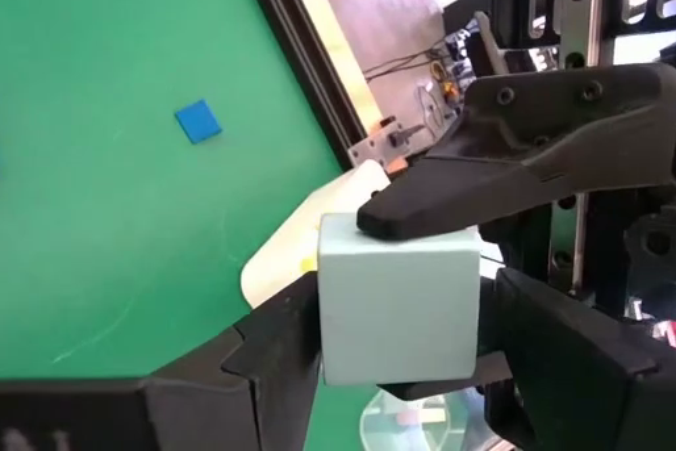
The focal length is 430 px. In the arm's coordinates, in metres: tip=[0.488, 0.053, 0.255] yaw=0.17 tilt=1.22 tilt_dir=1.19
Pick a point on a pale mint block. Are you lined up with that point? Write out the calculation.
Pale mint block: pixel (397, 300)
Going straight down, the gripper lands at: (20, 395)
Offset right in the picture: about -0.021 m (as if seen from straight overhead; perspective puts the point's pixel right of the landing spot)
Offset up in the picture: about -0.011 m (as if seen from straight overhead; perspective puts the point's pixel above the landing spot)
Picture right, in the arm's axes = (cos(yaw), sin(yaw)) = (cos(0.17), sin(0.17)) = (0.986, 0.169)
Picture up, in the arm's axes = (-sin(yaw), cos(yaw)) = (-0.169, 0.986)
Move = offset right * picture right + offset up * picture up = -0.021 * (0.986, 0.169) + (-0.011) * (-0.169, 0.986) = (-0.019, -0.014) m
New position = tip + move = (0.488, 0.053) + (-0.019, -0.014) = (0.469, 0.039) m
Length of the move = sqrt((-0.019)^2 + (-0.014)^2) = 0.024 m
Lined up (within 0.02 m)? 0.024 >= 0.02, so no
